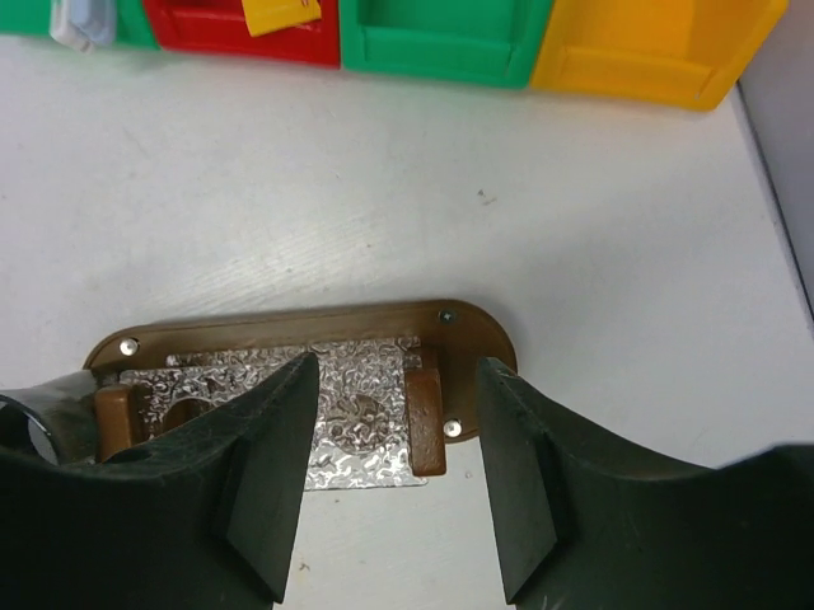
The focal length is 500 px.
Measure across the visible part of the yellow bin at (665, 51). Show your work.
Physical size ≈ 12.0 cm
Edges: (539, 55), (752, 55)
Size in the image = 752 − 539 = 213 px
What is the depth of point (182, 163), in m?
0.36
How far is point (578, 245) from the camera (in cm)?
35.7
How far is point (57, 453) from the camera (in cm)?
24.1
